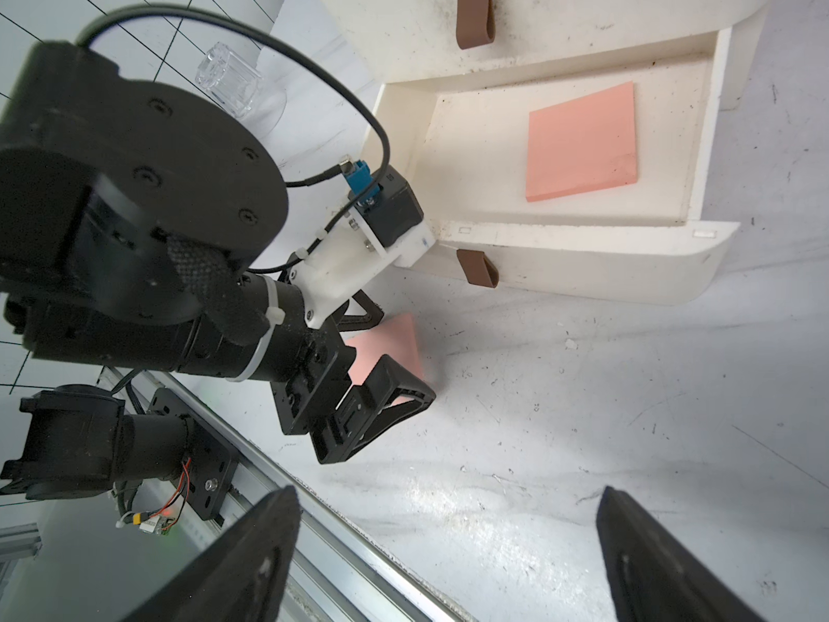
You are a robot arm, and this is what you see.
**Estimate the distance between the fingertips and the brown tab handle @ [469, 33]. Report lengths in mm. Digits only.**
224

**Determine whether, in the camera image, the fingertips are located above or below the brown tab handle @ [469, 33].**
below

